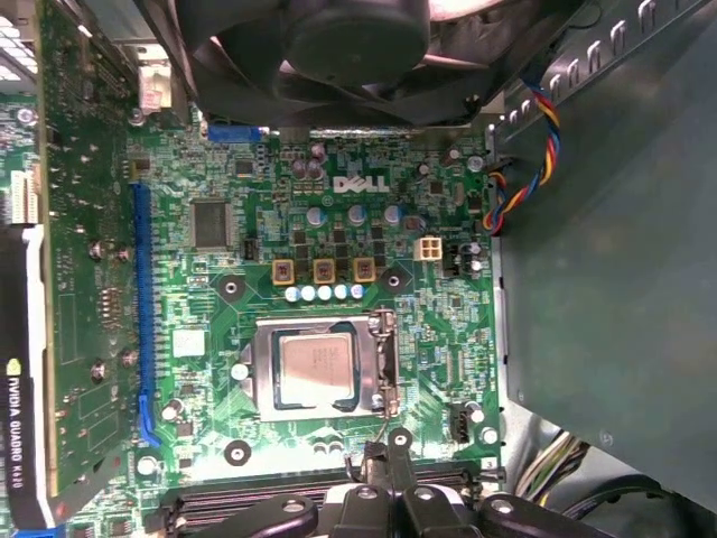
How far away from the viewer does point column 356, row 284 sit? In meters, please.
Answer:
0.207
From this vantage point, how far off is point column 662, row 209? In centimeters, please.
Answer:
12.4
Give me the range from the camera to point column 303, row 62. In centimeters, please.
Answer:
11.3
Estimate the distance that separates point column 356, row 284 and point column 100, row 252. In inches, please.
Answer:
4.1
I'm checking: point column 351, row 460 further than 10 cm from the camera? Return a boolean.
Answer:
true
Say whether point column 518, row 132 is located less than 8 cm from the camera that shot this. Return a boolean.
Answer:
false
